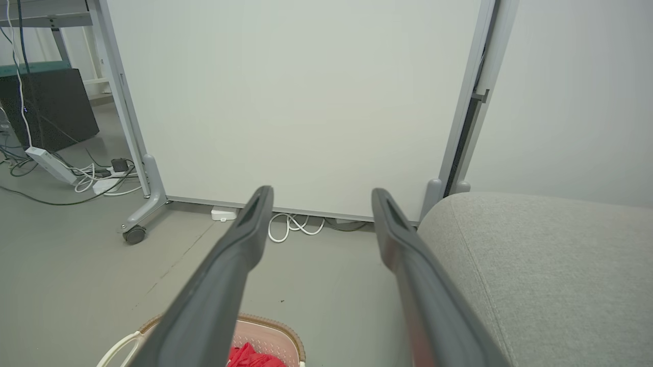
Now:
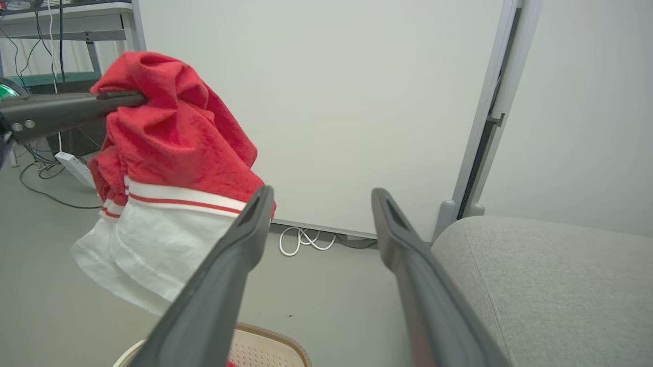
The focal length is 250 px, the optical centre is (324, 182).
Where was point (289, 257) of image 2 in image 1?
[278, 243]
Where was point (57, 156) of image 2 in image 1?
[28, 151]
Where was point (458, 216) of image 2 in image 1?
[444, 194]
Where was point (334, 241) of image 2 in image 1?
[323, 225]
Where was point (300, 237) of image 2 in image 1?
[288, 223]
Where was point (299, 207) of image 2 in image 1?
[286, 193]
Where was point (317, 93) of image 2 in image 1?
[299, 72]
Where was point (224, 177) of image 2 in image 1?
moved
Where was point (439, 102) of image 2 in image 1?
[424, 79]
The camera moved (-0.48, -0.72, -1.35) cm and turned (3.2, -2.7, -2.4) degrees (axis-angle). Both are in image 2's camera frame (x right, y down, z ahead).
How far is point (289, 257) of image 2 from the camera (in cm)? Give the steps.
In image 1: (278, 243)
Lens distortion: small
With the camera's turn undone = (278, 243) rotated by (-3.2, 2.7, 2.4) degrees = (287, 256)
Shift in x = 287 - 289 = -2 px, too small to triangulate
Estimated depth ≈ 84.7 cm
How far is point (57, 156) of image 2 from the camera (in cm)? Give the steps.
In image 1: (28, 151)
Lens distortion: too large to triangulate
Estimated depth ≈ 101.7 cm
